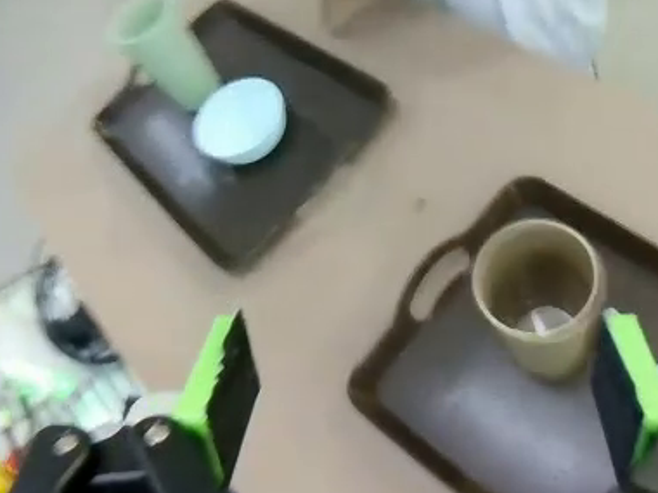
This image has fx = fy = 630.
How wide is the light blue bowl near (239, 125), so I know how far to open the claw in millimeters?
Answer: 124 mm
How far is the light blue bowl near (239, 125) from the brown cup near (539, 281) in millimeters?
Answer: 431 mm
